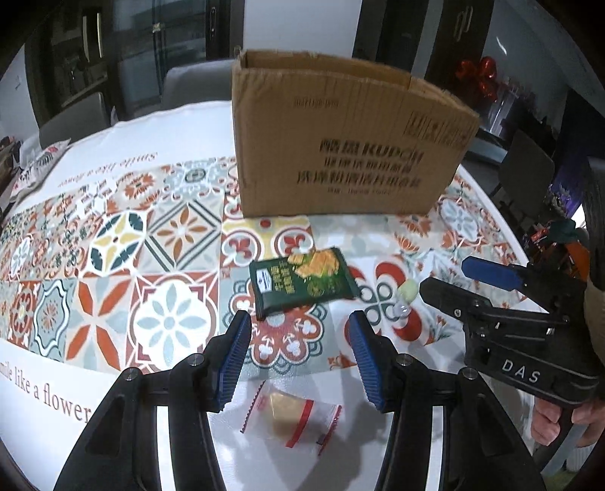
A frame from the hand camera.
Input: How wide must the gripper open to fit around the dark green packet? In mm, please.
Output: Something like 46 millimeters.
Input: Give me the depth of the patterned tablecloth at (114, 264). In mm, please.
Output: It's 190 millimeters away.
